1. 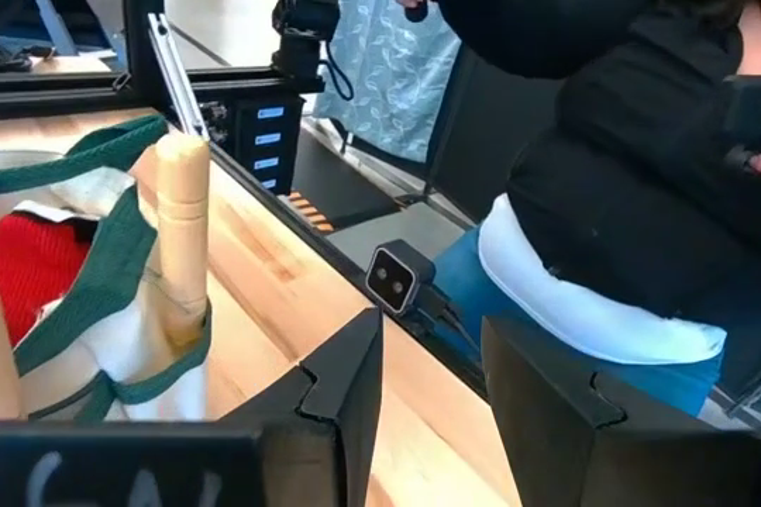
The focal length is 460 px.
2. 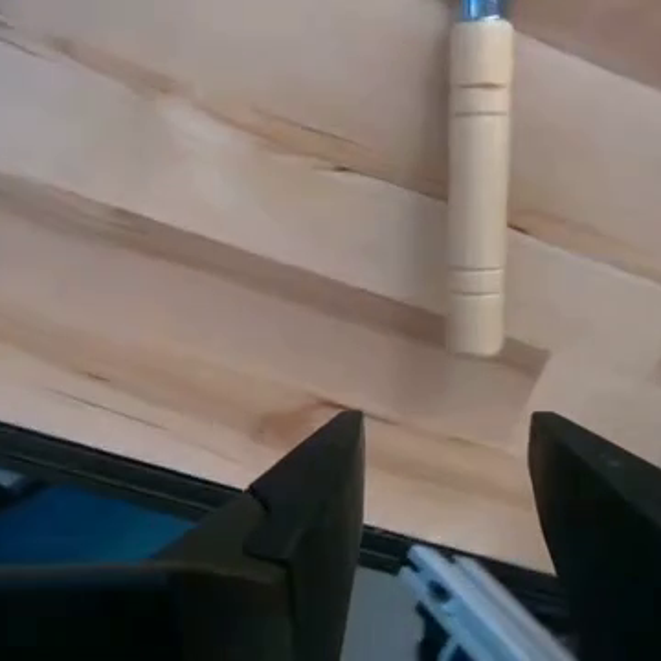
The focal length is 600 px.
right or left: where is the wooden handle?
right
